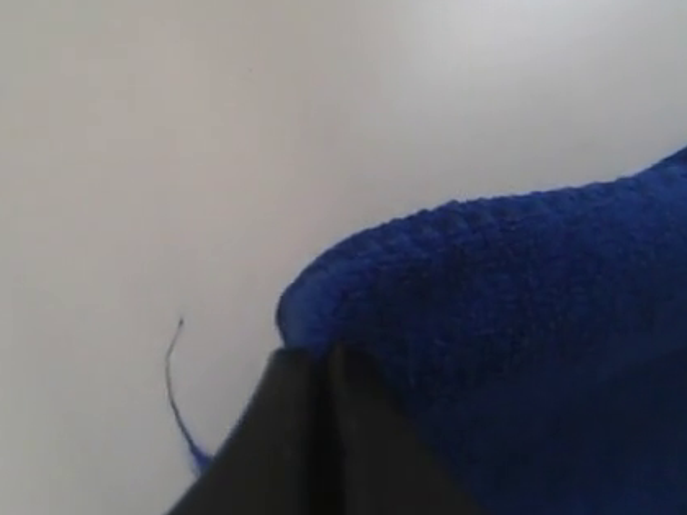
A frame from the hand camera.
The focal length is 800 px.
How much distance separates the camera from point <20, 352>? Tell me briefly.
Looks like 19.2 centimetres.
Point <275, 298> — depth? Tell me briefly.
20.6 centimetres, roughly.
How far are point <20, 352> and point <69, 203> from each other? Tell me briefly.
My estimate is 3.9 centimetres.
